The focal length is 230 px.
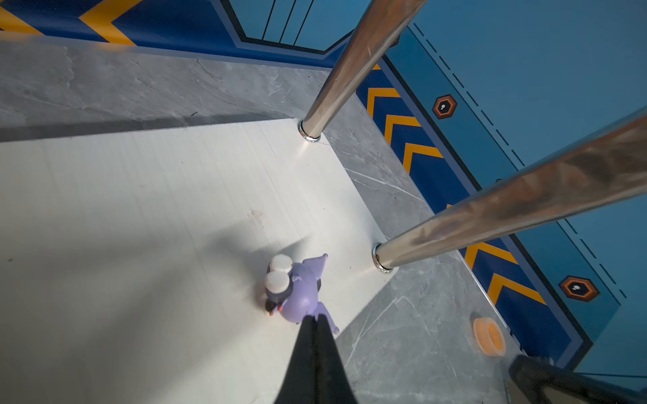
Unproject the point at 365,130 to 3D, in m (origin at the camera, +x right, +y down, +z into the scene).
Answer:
(0.103, -0.133, 0.475)

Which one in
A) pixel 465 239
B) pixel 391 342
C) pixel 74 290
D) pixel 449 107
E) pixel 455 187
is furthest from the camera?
pixel 455 187

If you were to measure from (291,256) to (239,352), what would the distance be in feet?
0.233

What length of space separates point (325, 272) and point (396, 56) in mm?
520

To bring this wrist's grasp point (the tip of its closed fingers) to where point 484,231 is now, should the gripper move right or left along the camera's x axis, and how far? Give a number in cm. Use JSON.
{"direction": "right", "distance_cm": 12.0}

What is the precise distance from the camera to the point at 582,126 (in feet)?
1.168

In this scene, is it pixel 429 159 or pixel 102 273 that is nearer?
pixel 102 273

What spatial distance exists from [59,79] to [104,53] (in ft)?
0.191

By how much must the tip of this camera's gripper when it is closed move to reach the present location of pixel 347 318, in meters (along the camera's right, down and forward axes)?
(0.026, 0.045, 0.095)

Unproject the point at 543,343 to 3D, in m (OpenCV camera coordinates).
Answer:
(0.468, 0.280, 0.465)

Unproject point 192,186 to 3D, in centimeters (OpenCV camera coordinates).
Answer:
(-9.3, -0.8, 17.1)

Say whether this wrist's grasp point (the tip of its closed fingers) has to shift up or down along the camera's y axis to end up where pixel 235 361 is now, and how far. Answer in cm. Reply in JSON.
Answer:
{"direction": "down", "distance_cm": 4.3}

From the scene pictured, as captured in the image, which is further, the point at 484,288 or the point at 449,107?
the point at 484,288

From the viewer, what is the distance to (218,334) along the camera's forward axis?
0.140 metres

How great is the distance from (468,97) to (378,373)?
1.562ft

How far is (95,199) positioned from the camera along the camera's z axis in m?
0.137

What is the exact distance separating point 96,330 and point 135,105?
0.719ft

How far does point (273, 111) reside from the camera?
35.4cm

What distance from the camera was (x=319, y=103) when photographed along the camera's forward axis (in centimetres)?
23.9

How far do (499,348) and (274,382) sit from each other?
15.72 inches

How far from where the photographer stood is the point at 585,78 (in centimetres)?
34.4

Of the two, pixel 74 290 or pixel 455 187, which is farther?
pixel 455 187

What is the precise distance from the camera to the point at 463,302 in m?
0.392

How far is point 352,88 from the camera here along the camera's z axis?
0.222m

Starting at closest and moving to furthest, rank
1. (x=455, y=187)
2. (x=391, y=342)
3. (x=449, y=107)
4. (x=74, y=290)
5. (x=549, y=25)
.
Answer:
(x=74, y=290) → (x=391, y=342) → (x=549, y=25) → (x=449, y=107) → (x=455, y=187)

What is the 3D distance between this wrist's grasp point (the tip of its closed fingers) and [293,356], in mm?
27

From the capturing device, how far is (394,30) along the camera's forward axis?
182mm
